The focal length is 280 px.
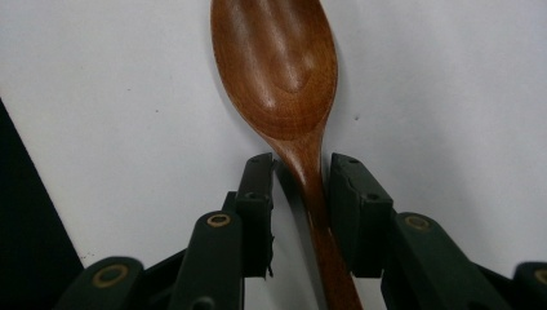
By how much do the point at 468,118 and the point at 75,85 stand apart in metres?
0.153

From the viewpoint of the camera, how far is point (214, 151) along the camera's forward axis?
0.353ft

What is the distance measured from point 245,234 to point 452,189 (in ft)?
0.288

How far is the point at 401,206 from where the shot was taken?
4.30 inches

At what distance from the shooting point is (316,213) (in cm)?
8.7

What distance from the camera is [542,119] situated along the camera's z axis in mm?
110

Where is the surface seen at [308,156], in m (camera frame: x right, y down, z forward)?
(0.011, 0.001, 0.087)

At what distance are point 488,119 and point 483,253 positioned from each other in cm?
5.3

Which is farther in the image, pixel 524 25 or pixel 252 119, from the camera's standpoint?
pixel 524 25

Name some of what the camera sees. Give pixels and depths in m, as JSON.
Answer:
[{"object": "glossy brown wooden spoon", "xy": [278, 63], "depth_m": 0.083}]

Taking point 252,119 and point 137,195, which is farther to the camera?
point 137,195

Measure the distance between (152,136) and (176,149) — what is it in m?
0.010

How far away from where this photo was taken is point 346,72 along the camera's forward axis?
108 millimetres

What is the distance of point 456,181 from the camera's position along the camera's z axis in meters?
0.110

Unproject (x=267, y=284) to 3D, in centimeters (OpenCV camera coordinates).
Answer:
(-0.2, 5.0, 10.8)

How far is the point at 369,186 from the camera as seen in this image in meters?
0.073

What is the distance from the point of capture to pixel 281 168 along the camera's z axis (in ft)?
0.307
